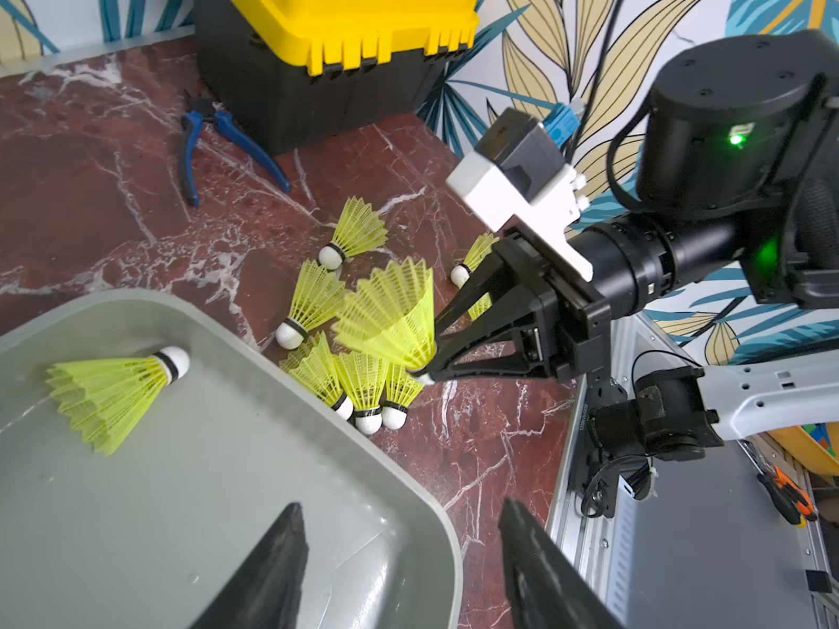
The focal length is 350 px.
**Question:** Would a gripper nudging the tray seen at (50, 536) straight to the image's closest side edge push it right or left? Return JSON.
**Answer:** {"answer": "left"}

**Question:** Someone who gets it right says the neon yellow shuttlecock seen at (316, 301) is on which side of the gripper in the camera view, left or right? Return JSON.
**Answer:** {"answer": "left"}

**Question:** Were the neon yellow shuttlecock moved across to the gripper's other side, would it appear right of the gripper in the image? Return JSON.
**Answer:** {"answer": "yes"}

